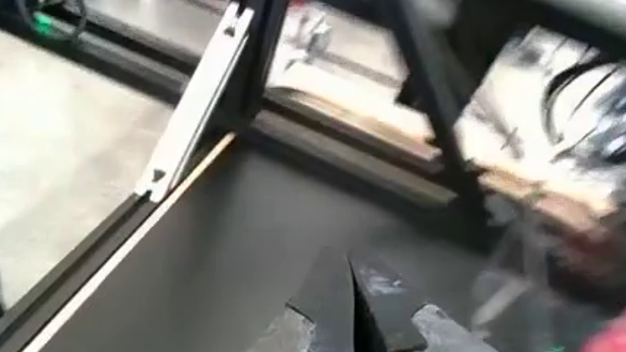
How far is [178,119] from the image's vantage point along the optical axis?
33.4cm

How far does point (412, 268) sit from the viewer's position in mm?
347

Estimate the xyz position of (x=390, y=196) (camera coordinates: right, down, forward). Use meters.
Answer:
(0.064, 0.017, 0.401)

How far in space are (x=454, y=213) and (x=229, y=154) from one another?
195mm

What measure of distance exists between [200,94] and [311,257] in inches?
5.50

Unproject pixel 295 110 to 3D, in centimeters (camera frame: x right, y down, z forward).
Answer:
(-1.7, -6.1, 43.9)

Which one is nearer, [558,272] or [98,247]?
[98,247]

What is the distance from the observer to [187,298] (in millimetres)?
269

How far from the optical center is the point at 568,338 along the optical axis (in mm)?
336

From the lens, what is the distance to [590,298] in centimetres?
37.4

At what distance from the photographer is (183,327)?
0.253m

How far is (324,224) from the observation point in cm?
35.3

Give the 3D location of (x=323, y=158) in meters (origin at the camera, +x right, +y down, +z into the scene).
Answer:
(0.008, -0.015, 0.409)

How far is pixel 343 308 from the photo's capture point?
77 millimetres

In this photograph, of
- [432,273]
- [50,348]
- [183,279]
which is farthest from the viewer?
[432,273]

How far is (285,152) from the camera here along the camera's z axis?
411 millimetres

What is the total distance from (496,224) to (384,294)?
0.355 m

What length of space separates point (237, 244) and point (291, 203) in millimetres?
63

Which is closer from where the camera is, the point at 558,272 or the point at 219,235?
the point at 219,235

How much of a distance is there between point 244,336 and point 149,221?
107 millimetres

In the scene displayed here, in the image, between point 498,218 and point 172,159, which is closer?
point 172,159

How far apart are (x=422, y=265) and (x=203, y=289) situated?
165 mm

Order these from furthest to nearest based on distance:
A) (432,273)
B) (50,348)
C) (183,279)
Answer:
1. (432,273)
2. (183,279)
3. (50,348)
